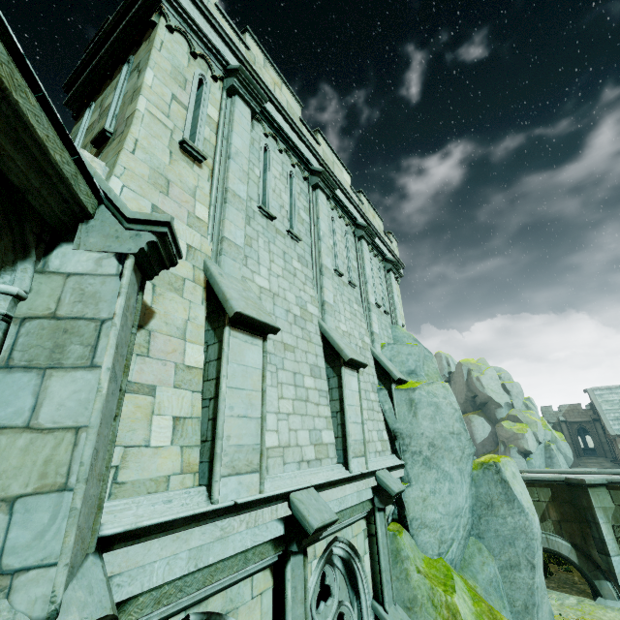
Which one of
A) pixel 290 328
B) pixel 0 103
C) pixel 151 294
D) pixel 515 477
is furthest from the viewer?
pixel 515 477

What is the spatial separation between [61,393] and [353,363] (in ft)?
18.2

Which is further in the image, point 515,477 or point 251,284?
point 515,477

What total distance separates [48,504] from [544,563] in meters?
25.3

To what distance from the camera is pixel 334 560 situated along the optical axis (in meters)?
5.98

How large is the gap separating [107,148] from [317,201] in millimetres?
5560

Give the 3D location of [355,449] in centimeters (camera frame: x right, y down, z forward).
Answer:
(95, 294, 651)

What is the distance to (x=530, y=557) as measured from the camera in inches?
318

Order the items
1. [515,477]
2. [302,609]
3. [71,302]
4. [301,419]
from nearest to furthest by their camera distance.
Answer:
1. [71,302]
2. [302,609]
3. [301,419]
4. [515,477]

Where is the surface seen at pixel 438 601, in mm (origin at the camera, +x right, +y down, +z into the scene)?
(2730, 6192, 6594)

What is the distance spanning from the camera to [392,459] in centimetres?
835

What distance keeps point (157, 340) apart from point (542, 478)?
20.1 m

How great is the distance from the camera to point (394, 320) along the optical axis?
13391 mm

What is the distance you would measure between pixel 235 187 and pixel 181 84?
2.10 metres

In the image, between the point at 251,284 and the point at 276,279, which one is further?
the point at 276,279

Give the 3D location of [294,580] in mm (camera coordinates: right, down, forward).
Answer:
(-223, 3780, 4328)

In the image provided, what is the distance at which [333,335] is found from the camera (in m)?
7.34

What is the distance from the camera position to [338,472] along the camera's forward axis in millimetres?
5949

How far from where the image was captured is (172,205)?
4.84m

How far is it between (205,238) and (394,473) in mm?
7184

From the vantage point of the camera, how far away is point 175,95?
5.62m

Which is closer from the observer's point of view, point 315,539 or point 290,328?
point 315,539

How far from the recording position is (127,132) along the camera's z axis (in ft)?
15.3
